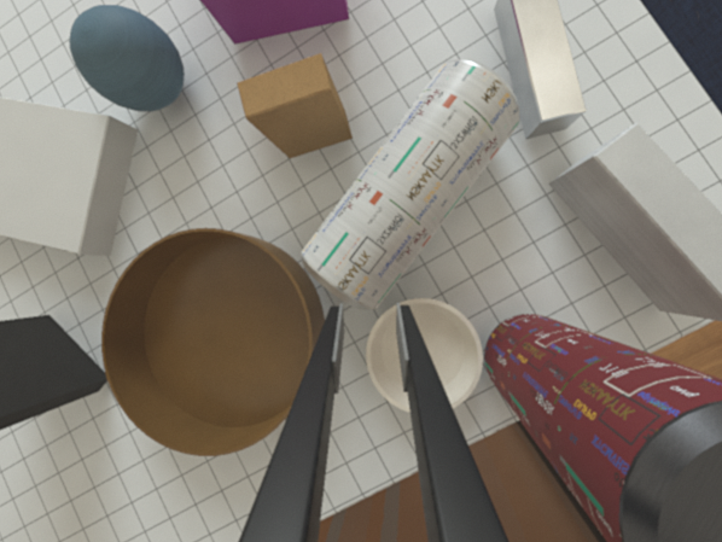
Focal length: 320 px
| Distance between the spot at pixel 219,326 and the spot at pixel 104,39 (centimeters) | 17.5 |
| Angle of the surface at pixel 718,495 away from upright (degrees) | 90 |
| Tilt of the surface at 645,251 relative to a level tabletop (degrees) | 90 |
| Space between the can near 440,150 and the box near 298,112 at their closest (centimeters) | 2.8 |
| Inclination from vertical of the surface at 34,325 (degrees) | 0 |
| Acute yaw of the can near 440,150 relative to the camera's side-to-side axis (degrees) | 52 |
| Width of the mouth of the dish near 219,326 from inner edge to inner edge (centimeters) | 12.8 |
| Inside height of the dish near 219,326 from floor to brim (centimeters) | 2.8 |
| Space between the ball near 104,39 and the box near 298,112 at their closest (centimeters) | 6.7 |
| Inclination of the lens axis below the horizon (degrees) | 81 |
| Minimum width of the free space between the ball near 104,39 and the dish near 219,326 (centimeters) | 8.6 |
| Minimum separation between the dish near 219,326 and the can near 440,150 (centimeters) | 1.0 |
